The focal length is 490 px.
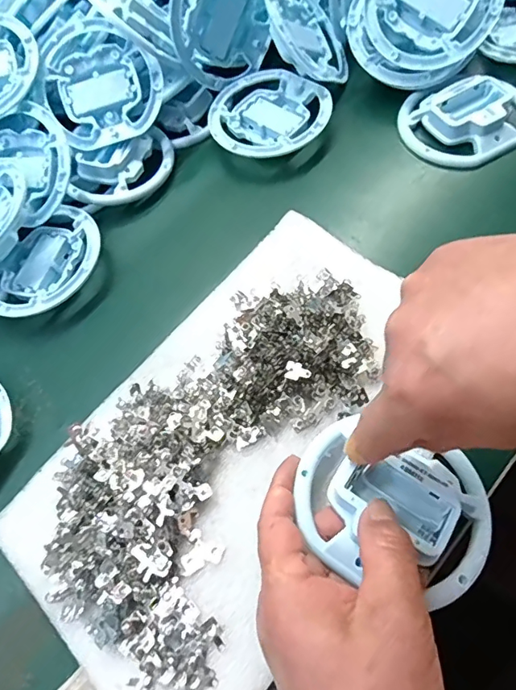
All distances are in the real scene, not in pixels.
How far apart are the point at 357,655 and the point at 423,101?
41.3 centimetres

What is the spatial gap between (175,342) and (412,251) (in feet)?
0.608

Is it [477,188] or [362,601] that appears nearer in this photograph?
[362,601]

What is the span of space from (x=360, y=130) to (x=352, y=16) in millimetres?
95

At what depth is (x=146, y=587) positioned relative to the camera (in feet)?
0.880

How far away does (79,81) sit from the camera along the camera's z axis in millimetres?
425

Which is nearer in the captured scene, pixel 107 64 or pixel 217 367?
pixel 217 367

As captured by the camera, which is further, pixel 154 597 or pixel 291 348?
pixel 291 348

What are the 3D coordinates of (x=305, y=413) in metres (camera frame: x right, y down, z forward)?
(0.030, 0.043, 0.310)

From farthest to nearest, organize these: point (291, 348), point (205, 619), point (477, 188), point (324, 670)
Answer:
1. point (477, 188)
2. point (291, 348)
3. point (205, 619)
4. point (324, 670)

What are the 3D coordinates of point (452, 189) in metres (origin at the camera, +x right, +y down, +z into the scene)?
(0.155, -0.124, 0.395)

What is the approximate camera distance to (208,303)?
0.366 meters

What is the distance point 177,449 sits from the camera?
0.303 meters

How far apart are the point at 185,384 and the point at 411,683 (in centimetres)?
20.5

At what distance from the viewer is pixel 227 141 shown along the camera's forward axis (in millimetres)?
425

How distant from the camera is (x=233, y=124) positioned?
446 millimetres

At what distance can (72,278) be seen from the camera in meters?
0.377

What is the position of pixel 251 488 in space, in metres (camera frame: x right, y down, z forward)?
(-0.004, 0.086, 0.297)

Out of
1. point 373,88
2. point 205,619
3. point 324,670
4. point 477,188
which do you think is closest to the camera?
point 324,670

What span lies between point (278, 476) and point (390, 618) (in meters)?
0.095

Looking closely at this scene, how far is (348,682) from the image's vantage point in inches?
7.27

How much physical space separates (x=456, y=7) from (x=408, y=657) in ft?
1.524

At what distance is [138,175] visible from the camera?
0.426 metres
